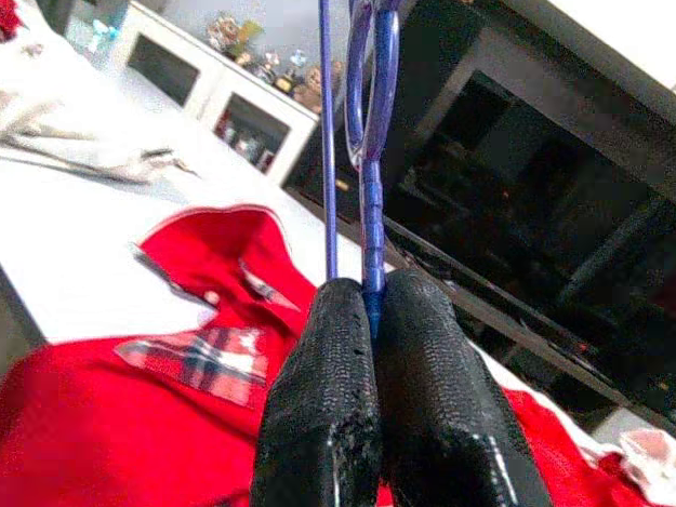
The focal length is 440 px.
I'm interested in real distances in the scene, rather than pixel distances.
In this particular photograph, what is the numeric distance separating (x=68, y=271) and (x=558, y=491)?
0.461 m

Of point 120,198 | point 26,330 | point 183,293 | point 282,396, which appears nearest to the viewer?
point 282,396

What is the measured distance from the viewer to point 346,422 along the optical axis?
57 millimetres

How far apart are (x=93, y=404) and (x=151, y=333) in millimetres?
107

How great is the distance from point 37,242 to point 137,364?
7.25 inches

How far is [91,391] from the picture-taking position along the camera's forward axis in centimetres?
24.8

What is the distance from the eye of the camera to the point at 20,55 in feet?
2.257

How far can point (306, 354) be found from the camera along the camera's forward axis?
0.068 m

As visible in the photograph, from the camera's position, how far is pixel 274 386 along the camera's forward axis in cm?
6.7

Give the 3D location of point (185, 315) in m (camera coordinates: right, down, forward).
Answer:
(-0.137, 0.055, 0.394)

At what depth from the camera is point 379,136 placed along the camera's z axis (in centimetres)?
9.2

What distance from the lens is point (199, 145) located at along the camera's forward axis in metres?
0.967

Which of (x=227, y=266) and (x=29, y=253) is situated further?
(x=227, y=266)

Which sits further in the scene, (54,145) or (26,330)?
(54,145)

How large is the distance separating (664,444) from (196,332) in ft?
1.566

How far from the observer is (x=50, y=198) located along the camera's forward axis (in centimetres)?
43.8

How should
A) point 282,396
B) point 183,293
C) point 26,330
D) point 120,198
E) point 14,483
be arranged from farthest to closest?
point 120,198 > point 183,293 > point 26,330 > point 14,483 > point 282,396

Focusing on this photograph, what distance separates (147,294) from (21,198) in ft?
0.519

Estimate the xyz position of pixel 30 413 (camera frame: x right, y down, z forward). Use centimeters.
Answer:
(-17.2, 9.0, 24.6)

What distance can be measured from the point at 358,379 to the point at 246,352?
0.280 m

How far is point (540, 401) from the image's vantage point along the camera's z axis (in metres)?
0.609

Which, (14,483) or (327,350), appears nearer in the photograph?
(327,350)

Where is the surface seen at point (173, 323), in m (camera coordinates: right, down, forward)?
(-0.140, 0.060, 0.374)
